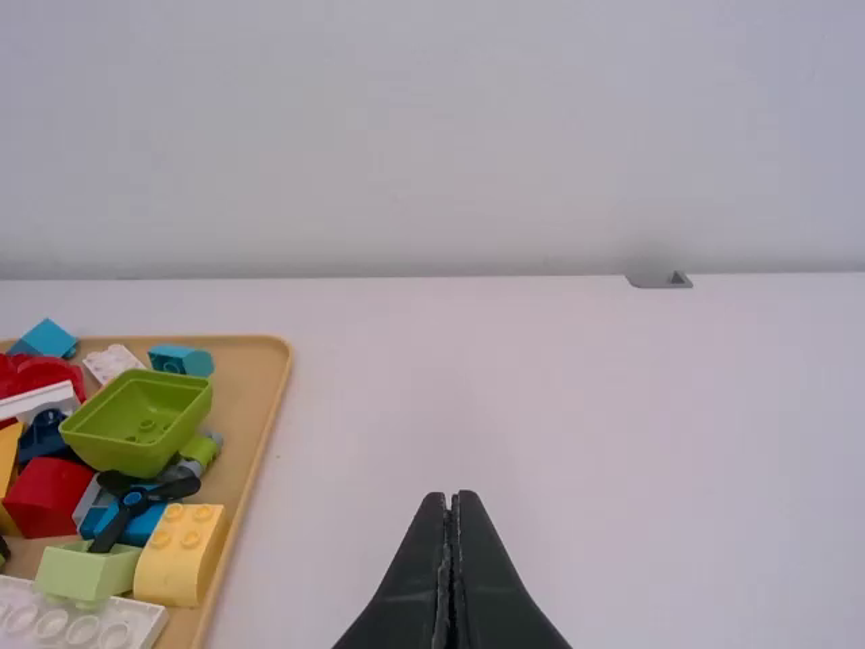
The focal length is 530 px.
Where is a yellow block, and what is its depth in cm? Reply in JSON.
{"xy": [181, 556], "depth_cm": 26.6}
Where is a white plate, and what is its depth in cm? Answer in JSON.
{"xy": [68, 625], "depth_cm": 24.0}
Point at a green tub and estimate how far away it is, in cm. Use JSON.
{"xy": [142, 422], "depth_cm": 33.6}
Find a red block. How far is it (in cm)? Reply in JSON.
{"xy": [47, 498], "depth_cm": 28.7}
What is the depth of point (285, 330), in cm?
46.9
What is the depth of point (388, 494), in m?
0.325
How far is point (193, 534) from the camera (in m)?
0.274
